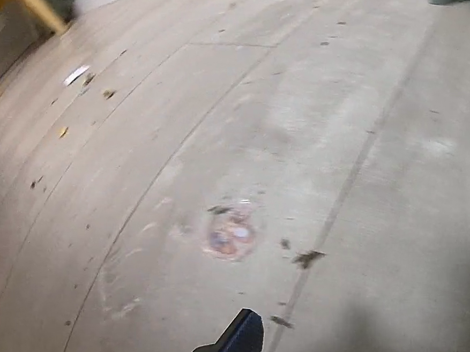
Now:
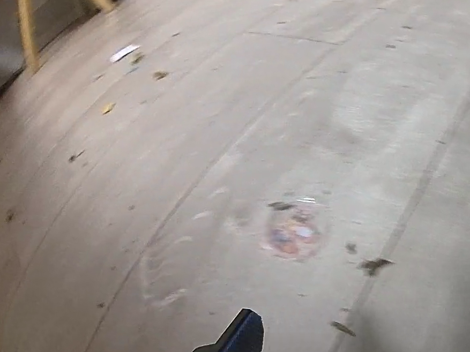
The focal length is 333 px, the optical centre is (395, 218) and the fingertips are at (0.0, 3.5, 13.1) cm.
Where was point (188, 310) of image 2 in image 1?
[142, 318]
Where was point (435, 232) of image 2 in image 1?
[364, 220]
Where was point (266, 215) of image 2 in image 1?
[206, 220]
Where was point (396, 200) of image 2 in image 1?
[327, 193]
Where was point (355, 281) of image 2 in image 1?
[289, 275]
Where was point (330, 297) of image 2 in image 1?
[267, 293]
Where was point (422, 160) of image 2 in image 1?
[352, 152]
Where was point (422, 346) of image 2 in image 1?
[357, 334]
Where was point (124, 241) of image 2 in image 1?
[82, 260]
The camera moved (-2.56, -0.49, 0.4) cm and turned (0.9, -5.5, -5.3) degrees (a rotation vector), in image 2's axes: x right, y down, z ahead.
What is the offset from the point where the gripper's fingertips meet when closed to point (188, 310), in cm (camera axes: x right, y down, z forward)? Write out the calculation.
In image 1: (142, 318)
Lens distortion: too large to triangulate
Depth ≈ 18.4 cm
Right of the camera ≈ -13.8 cm
Down from the camera ≈ 6.1 cm
From the fingertips = (right, down, depth) - fingertips = (-13.8, 6.1, 18.4) - (0.0, 3.5, 13.1) = (-13.8, 2.6, 5.3) cm
Is that point where the fingertips would close? no
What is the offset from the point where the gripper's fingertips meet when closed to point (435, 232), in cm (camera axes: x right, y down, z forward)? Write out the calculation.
In image 1: (364, 220)
Lens distortion: small
Corrected for the turn = (364, 220) rotated by (-0.9, 5.5, 5.3) degrees = (396, 224)
Disparity in x = 396 - 435 = -39 px
Pixels from centre = 396 - 395 = 1 px
Depth = (focal length × move right - pixels from centre × move ahead) / disparity = (333 × (-2.56) - 1 × 0.4) / (-39) = (-852.48 - 0.4) / (-39) = -852.88 / (-39) = 21.9 cm
Right of the camera = (x - centre x) × depth / focal length = (435 - 395) × 21.9 / 333 = 2.6 cm
Down from the camera = (y - centre y) × depth / focal length = (232 - 218) × 21.9 / 333 = 0.9 cm
From the fingertips = (right, down, depth) - fingertips = (2.6, 0.9, 21.9) - (0.0, 3.5, 13.1) = (2.6, -2.6, 8.8) cm
Is that point where the fingertips would close? no
